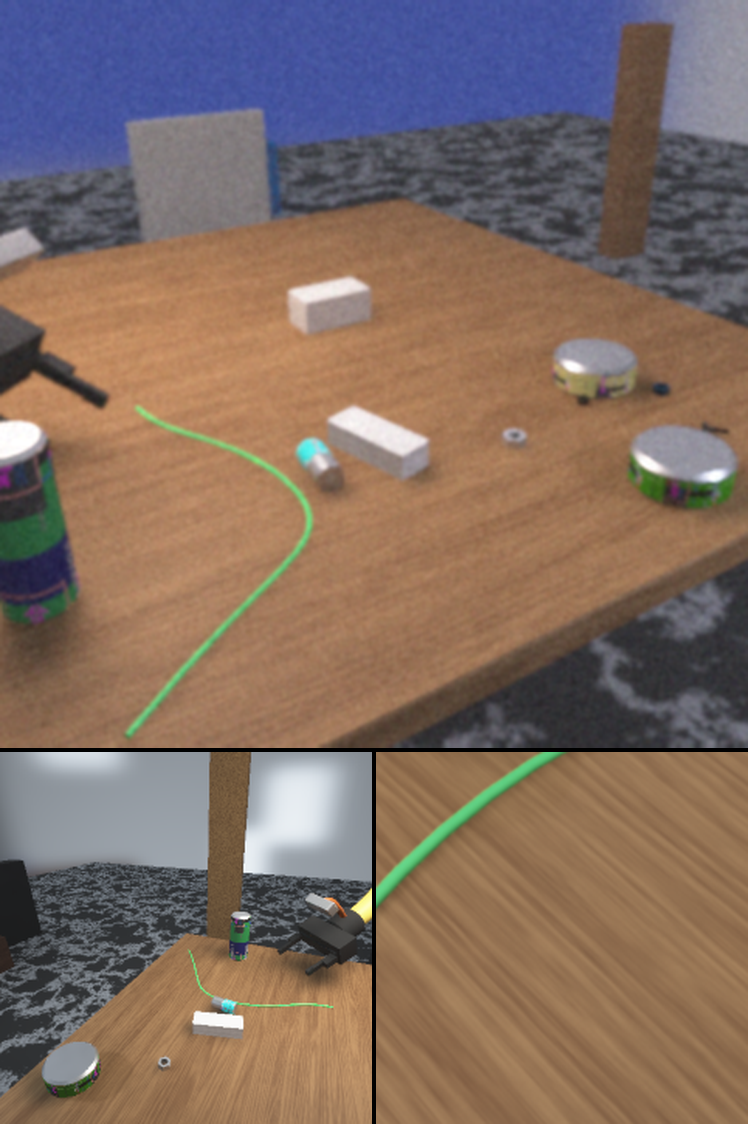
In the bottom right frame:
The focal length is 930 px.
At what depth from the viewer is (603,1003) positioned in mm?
224

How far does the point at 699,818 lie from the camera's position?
0.872 ft

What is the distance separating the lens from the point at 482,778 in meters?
0.273

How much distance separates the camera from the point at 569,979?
8.99 inches
